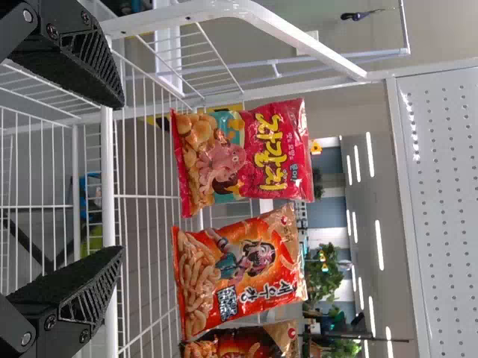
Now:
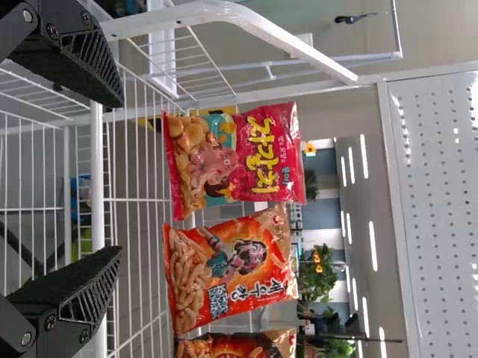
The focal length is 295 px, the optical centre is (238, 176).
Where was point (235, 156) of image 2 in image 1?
[243, 153]
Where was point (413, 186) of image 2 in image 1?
[423, 183]
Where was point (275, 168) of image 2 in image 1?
[283, 165]
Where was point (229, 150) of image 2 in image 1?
[237, 147]
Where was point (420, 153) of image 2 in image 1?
[430, 149]
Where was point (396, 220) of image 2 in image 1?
[405, 217]
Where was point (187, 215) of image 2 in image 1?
[195, 211]
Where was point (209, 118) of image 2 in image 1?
[217, 116]
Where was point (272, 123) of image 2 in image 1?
[281, 120]
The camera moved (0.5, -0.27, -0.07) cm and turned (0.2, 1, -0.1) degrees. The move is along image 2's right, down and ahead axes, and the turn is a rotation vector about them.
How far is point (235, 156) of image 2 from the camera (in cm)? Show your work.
Same point in image 1: (243, 153)
Lens distortion: small
Without the rotation = (243, 153) rotated by (-0.2, -1, 0.1) degrees = (238, 154)
Shift in x = 238 - 235 = 3 px, too small to triangulate
Depth ≈ 45.7 cm
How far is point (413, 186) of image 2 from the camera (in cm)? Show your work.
Same point in image 1: (423, 183)
Lens distortion: small
Without the rotation = (423, 183) rotated by (-0.2, -1, 0.1) degrees = (416, 184)
Shift in x = 416 - 413 = 3 px, too small to triangulate
Depth ≈ 46.3 cm
